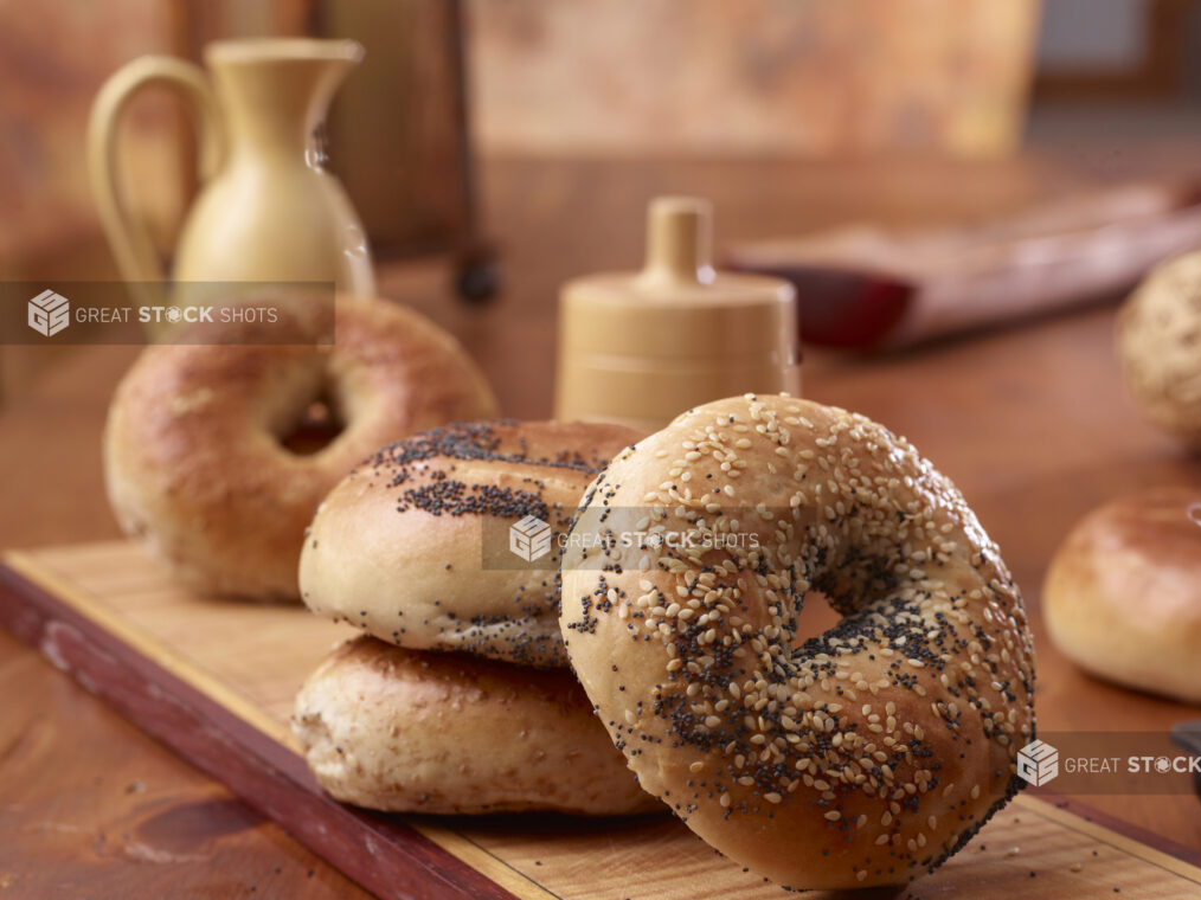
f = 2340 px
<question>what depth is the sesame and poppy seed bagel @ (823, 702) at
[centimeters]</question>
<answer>49.9 centimeters</answer>
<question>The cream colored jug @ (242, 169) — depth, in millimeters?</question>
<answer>764 millimeters</answer>
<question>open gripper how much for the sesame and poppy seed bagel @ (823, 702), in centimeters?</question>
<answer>11.0 centimeters</answer>
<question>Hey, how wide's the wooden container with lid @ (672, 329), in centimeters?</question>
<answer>7.3 centimeters</answer>
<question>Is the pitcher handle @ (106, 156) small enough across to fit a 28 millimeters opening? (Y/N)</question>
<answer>N</answer>
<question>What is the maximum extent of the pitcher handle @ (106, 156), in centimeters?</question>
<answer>8.0 centimeters</answer>
